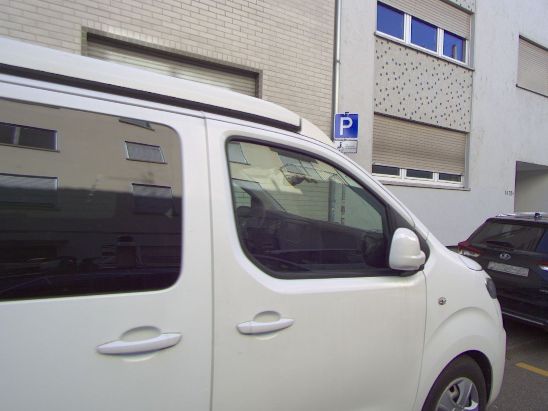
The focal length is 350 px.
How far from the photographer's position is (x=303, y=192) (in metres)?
1.56

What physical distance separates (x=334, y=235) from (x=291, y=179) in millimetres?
341

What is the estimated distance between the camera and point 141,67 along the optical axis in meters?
1.15

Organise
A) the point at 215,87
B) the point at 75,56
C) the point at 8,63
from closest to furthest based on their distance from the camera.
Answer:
the point at 75,56 → the point at 8,63 → the point at 215,87

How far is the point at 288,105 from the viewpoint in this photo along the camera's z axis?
1.57 meters

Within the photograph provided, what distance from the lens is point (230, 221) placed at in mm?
1376

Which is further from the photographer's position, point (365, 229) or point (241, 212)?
point (365, 229)

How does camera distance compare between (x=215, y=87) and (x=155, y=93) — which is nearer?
(x=155, y=93)

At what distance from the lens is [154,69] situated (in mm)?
1177

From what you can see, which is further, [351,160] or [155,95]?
[351,160]

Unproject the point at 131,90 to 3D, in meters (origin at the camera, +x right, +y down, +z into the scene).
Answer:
(-0.42, -0.33, 1.08)

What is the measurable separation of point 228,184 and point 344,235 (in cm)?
62

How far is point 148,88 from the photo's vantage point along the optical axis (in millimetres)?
1334

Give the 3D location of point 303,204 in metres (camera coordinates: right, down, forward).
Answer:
(0.13, 0.00, 1.58)

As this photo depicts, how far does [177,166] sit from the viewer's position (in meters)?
1.12

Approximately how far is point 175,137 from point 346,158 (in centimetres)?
81

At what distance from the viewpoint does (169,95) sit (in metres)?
1.31

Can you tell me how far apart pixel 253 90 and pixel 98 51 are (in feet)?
1.74

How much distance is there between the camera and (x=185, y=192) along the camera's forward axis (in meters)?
1.33

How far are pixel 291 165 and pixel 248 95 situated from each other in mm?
333

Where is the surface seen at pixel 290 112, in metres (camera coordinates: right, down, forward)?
(0.07, -0.37, 1.46)

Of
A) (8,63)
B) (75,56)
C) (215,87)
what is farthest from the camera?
(215,87)

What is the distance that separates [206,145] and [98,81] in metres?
0.41
